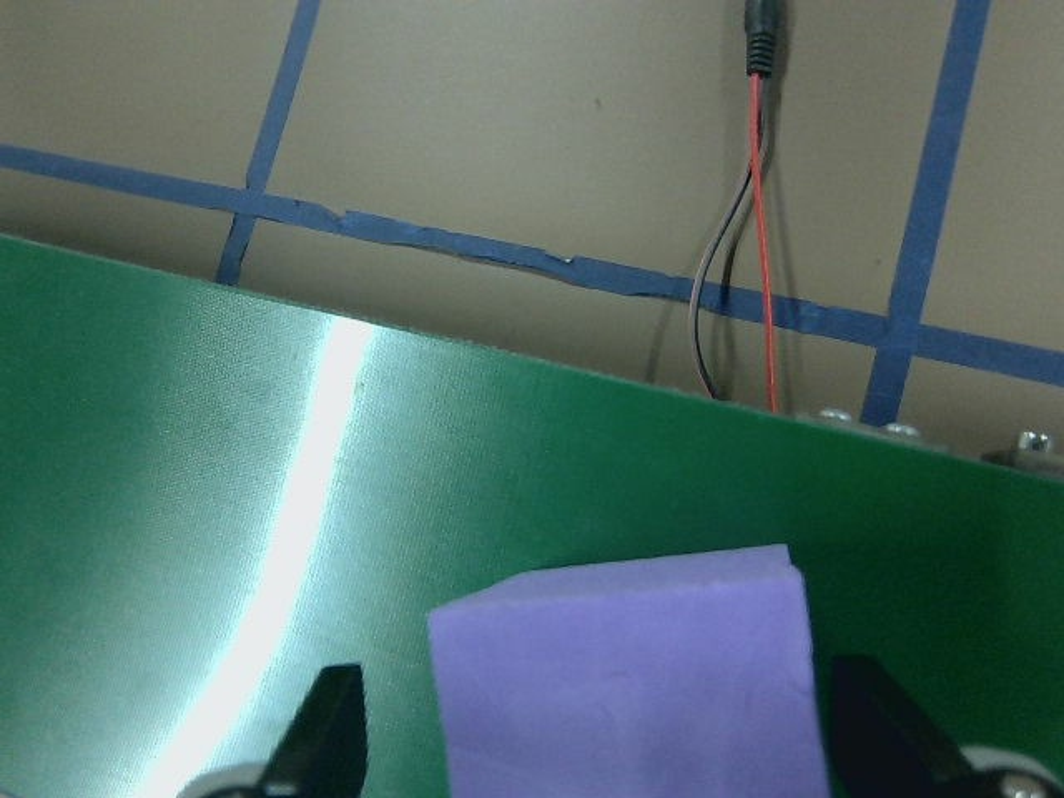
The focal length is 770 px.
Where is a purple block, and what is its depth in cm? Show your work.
Position in the image: (644, 677)
Endpoints: (441, 708), (811, 670)
Span in the image = √((811 − 441)² + (708 − 670)²) = 372 px
True span ≈ 6.7 cm
Distance = focal length × true span ÷ span in the image = 770 × 6.7 ÷ 372 = 13.9 cm
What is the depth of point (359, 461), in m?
0.197
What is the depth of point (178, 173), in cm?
30.7
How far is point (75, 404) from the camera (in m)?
0.220
